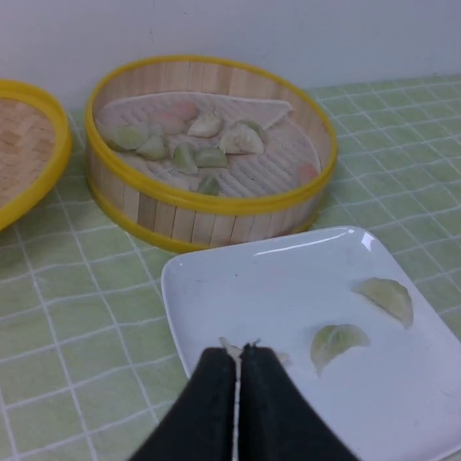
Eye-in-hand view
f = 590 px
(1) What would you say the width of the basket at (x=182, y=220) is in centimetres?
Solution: Something like 24.7 cm.
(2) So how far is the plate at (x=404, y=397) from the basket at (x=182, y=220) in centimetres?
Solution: 23.6 cm
